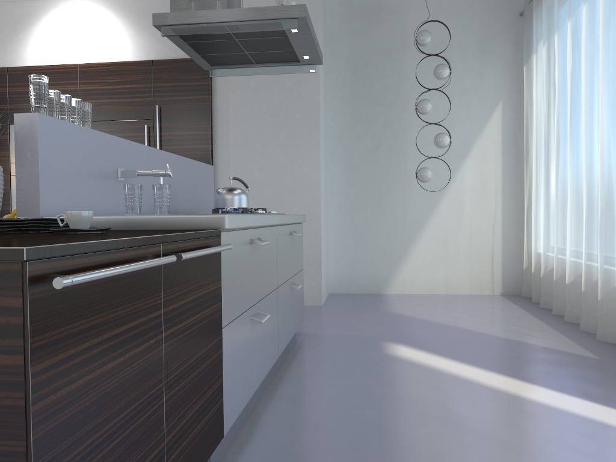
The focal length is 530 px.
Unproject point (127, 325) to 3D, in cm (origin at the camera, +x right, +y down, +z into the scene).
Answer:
(-41, 21, 120)

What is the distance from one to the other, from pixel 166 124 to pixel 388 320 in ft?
9.64

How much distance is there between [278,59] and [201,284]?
2.60 metres

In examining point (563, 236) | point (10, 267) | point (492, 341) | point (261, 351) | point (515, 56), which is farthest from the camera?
point (515, 56)

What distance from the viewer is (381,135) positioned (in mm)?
6058

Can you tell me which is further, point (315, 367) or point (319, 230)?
point (319, 230)

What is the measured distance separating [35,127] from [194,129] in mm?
3424

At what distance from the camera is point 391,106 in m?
6.04

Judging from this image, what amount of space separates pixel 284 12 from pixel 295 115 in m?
2.27

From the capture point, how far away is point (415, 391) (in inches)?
107

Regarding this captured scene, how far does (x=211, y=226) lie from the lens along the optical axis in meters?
1.94

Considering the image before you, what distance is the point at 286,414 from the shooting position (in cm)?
242

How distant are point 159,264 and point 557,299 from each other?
13.9 ft

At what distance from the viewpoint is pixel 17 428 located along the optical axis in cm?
87

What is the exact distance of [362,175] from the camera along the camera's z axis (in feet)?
20.0

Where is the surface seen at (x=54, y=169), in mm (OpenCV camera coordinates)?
(-1004, -242, 2113)

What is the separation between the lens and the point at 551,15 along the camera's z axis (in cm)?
484

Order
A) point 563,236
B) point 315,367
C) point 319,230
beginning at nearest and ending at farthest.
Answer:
point 315,367 < point 563,236 < point 319,230

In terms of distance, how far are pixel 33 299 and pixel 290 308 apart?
2.67 meters

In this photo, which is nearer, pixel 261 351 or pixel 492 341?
pixel 261 351

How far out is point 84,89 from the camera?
217 inches

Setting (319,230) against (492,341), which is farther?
(319,230)

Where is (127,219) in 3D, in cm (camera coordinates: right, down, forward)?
(-67, -4, 198)
